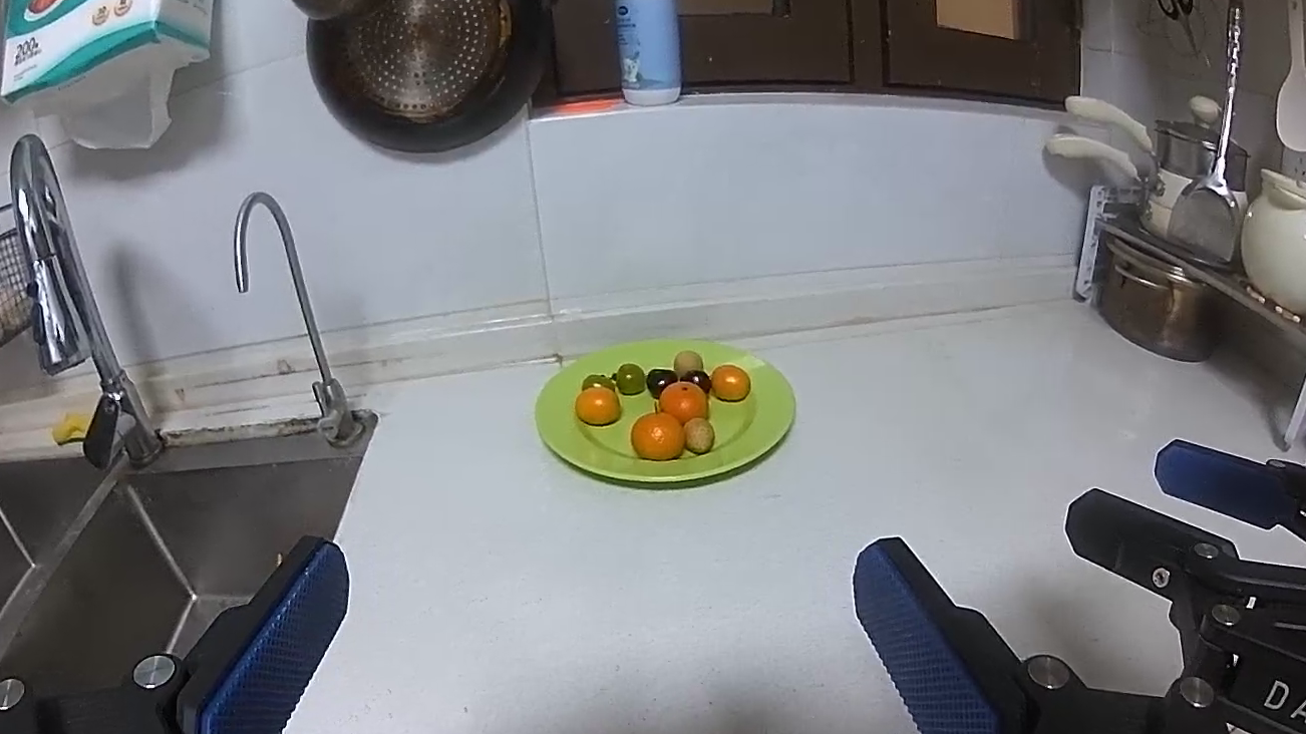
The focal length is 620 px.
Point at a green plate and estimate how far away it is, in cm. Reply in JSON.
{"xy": [759, 434], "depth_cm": 46.3}
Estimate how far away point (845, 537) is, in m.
0.376
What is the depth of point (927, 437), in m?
0.458
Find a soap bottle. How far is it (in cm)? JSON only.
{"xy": [645, 21], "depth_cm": 50.8}
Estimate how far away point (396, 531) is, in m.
0.422
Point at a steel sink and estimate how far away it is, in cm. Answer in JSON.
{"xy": [105, 570], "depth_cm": 46.5}
